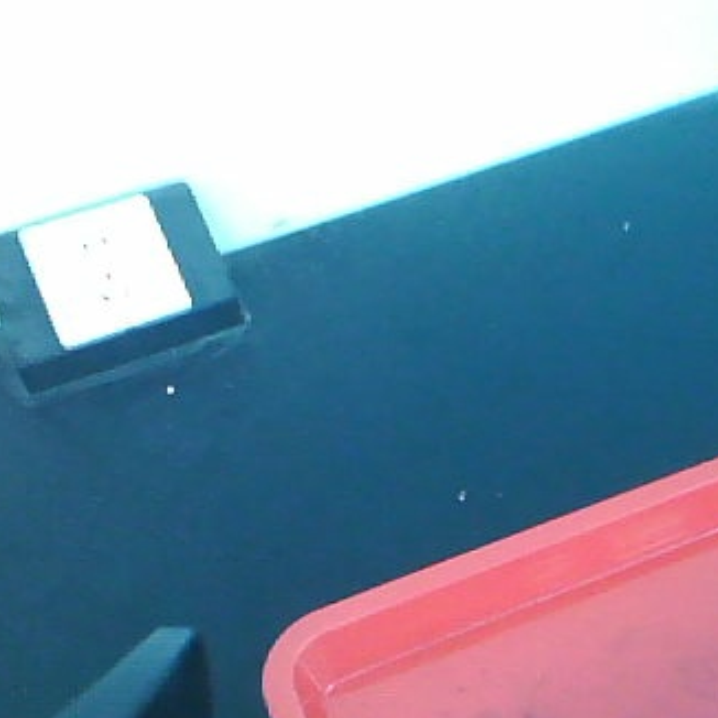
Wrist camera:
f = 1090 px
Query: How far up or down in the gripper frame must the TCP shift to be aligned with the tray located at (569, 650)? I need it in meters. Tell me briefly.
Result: Go 0.227 m down.
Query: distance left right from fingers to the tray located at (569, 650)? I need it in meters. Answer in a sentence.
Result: The side-to-side move that centers the gripper on the tray located at (569, 650) is 0.049 m to the right.
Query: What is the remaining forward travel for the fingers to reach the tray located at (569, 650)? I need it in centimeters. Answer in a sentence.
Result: The gripper's remaining advance to be level with the tray located at (569, 650) is 35.4 cm.
